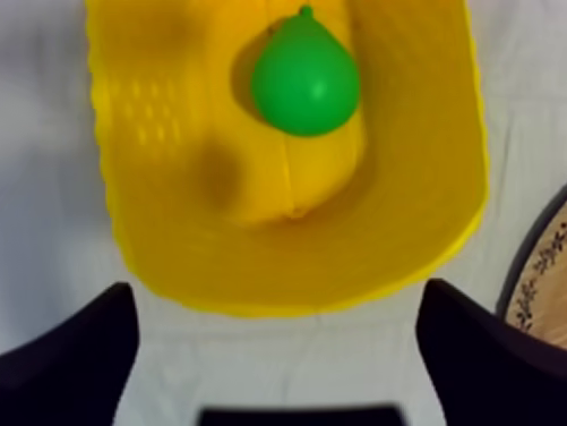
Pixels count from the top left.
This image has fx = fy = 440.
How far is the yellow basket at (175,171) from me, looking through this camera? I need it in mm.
Around 278mm.
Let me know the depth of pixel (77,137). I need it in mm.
Close to 296mm.
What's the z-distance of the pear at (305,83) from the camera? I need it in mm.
It's about 231mm away.
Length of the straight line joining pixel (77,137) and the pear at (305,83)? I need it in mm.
About 177mm.
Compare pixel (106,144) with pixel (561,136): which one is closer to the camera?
Pixel (106,144) is closest.
